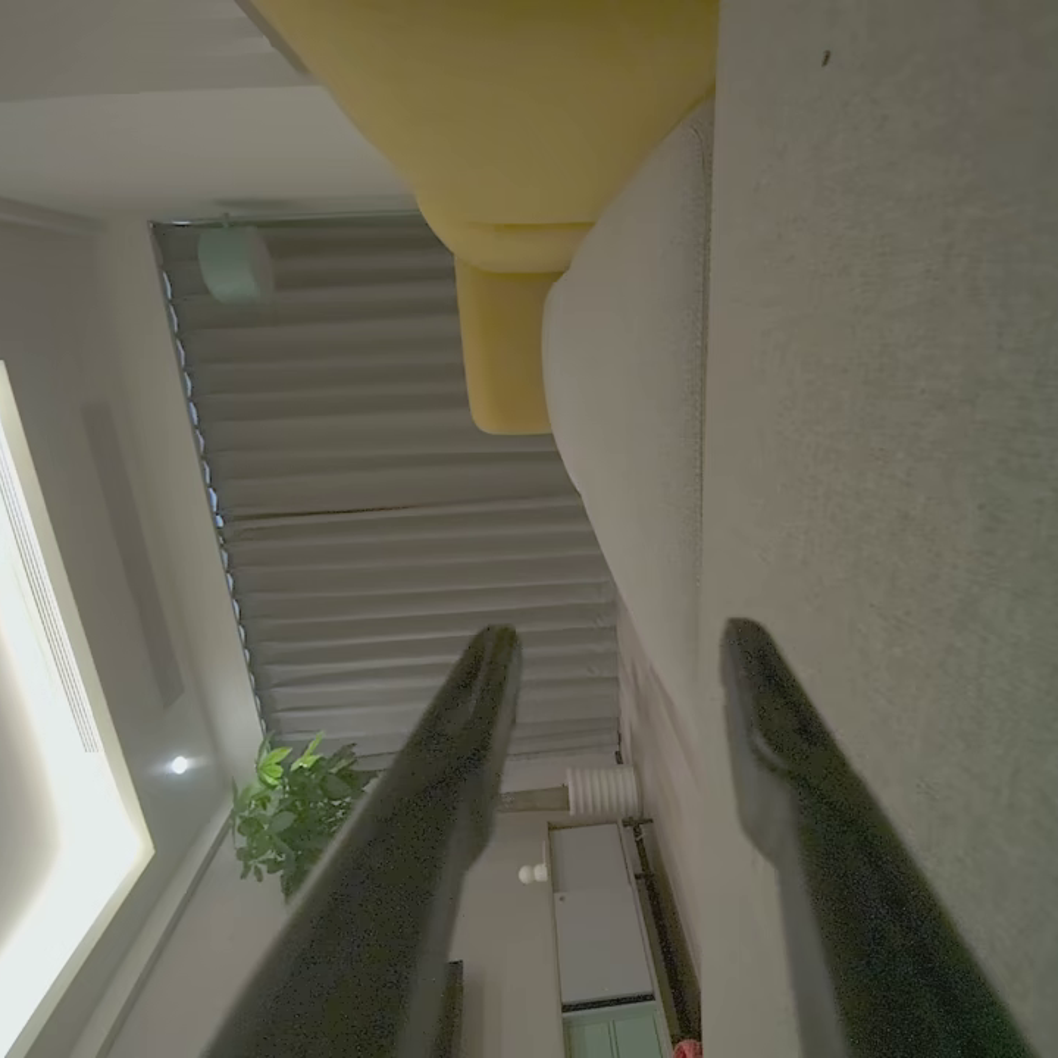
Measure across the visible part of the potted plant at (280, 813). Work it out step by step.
Real size ≈ 66.1 cm
Opposite edges: (241, 872), (320, 756)
Size in the image = √((320 - 241)² + (872 - 756)²) = 140 px
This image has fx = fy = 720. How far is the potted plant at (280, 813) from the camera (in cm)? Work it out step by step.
Distance from the camera = focal length · real size / size in the image = 720 · 66.1 / 140 = 339.9 cm
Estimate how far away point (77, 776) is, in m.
3.10
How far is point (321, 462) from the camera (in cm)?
371.3
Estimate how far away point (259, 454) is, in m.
3.67
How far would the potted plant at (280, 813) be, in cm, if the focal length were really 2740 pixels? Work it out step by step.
Distance from the camera = focal length · real size / size in the image = 2740 · 66.1 / 140 = 1293.7 cm
